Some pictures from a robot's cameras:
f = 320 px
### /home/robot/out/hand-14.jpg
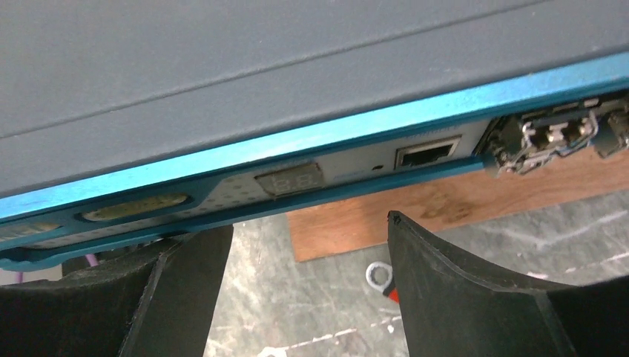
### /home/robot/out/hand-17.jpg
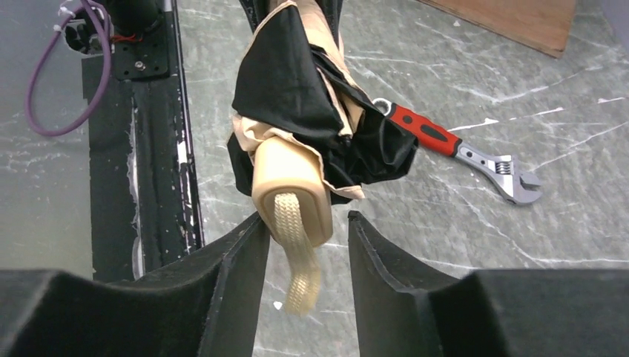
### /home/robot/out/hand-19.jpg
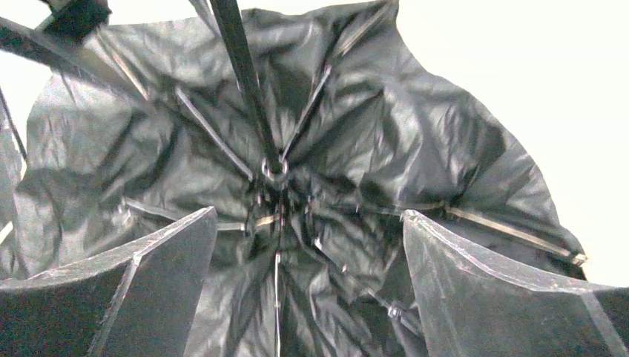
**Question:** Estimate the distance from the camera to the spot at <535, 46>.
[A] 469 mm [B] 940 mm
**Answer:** A

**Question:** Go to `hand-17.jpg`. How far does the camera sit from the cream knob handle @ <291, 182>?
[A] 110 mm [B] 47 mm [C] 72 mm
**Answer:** A

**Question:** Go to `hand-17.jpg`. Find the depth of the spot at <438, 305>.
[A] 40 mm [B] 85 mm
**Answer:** A

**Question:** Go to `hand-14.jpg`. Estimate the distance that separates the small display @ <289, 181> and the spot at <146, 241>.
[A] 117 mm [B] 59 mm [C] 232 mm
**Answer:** B

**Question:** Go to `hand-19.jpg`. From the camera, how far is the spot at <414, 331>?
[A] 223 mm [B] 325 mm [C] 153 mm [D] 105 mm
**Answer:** B

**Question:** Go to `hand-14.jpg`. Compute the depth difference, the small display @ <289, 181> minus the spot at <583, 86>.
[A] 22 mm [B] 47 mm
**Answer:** A

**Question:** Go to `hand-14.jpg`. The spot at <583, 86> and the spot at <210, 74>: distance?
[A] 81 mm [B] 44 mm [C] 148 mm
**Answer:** A

